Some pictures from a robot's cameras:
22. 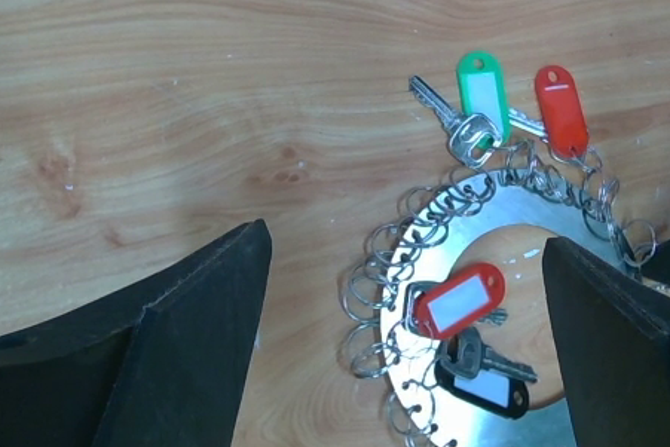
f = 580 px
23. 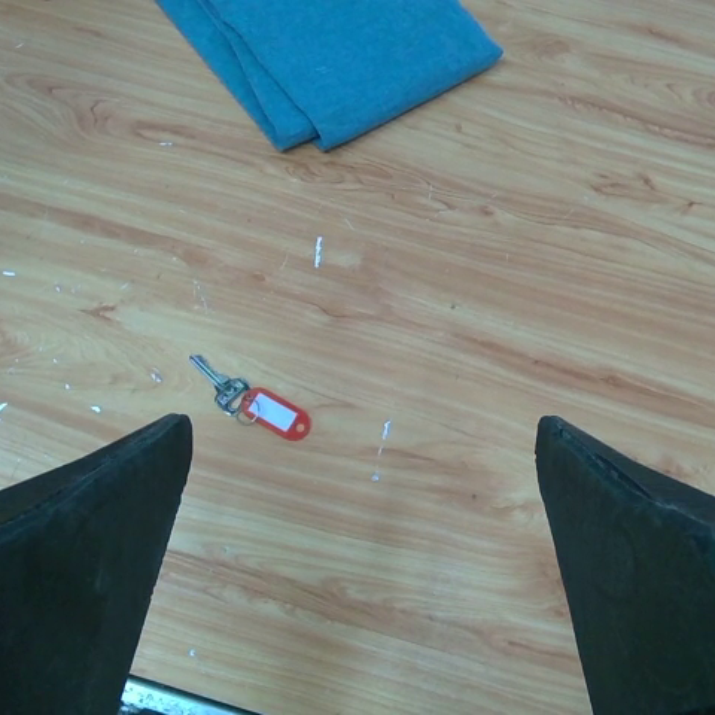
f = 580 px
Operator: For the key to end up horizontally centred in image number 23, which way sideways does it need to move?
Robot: Right.
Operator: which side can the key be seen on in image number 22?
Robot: Right.
